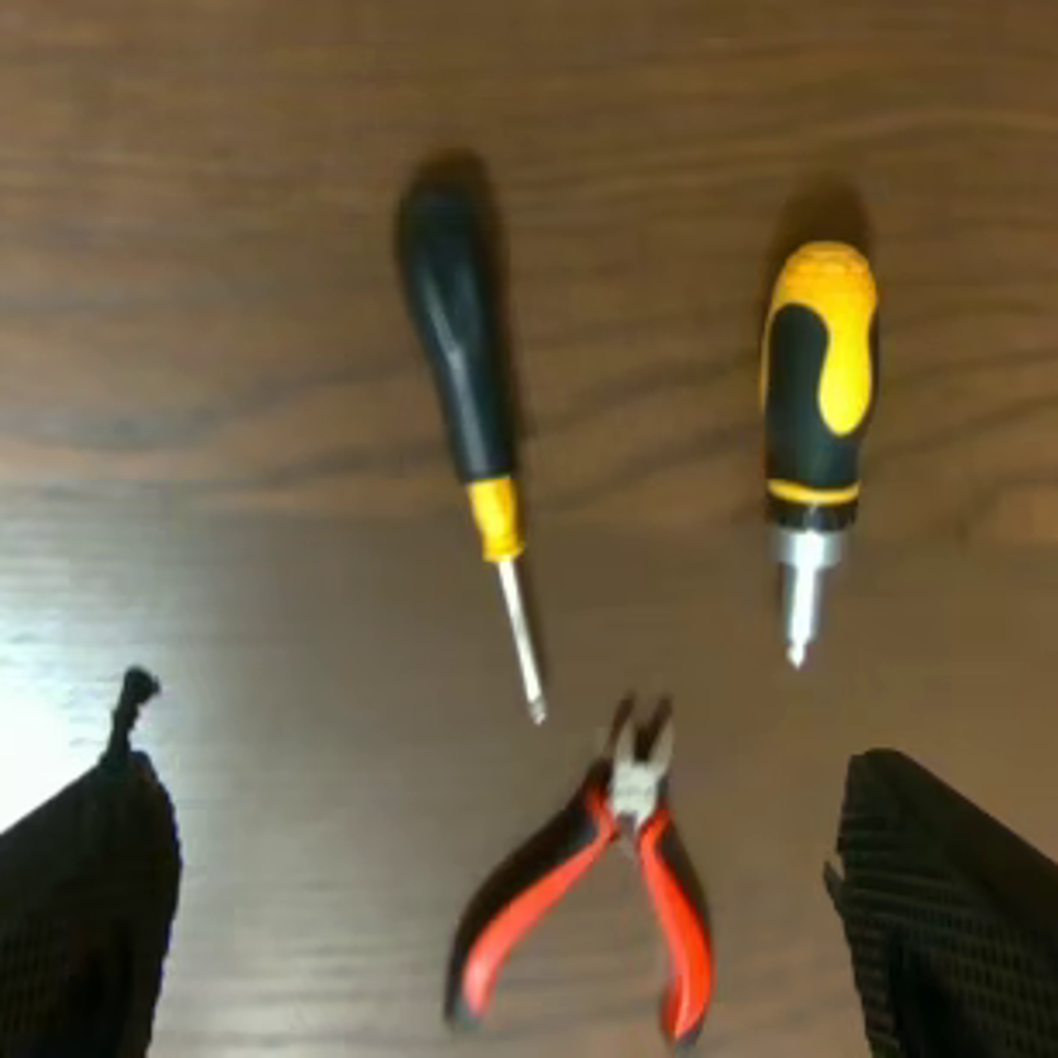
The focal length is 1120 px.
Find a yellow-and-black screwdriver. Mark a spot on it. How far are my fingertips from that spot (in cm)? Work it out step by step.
Where the fingertips would meet: pixel (497, 843), depth ≈ 9.5 cm
Yellow-and-black screwdriver: pixel (821, 332), depth ≈ 28.3 cm
Forward = object depth - fingertip depth = 28.3 - 9.5 = 18.8 cm
Right of the fingertips ≈ 8.2 cm
Down from the fingertips ≈ -6.0 cm
Total distance = sqrt(forward^2 + right^2 + down^2) = sqrt(18.8^2 + 8.2^2 + (-6.0)^2) = 21.4 cm
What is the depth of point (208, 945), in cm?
32.2
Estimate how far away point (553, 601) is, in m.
0.317
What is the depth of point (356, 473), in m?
0.302
